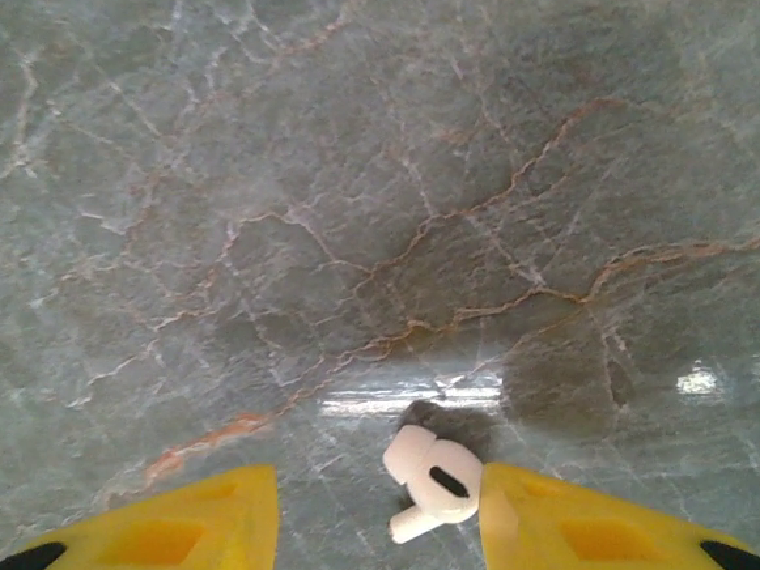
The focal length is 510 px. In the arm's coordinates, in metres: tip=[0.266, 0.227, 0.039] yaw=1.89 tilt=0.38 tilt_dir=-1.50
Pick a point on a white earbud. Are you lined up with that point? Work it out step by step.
White earbud: at (440, 472)
Spot straight below the gripper: (407, 435)
Offset right in the image ≈ 0.008 m
Offset up in the image ≈ -0.005 m
Image right, in the arm's axes = (cos(yaw), sin(yaw)) = (cos(1.89), sin(1.89)) = (-0.314, 0.949)
Image up, in the arm's axes = (-sin(yaw), cos(yaw)) = (-0.949, -0.314)
Move = offset right × image right + offset up × image up = 0.008 × (-0.314, 0.949) + (-0.005) × (-0.949, -0.314) = (0.002, 0.009) m
Goal = tip + move = (0.266, 0.227) + (0.002, 0.009) = (0.268, 0.236) m
Distance to move = √(0.002² + 0.009²) = 0.009 m
Lined up (within 0.02 m)? 0.009 < 0.02, so yes
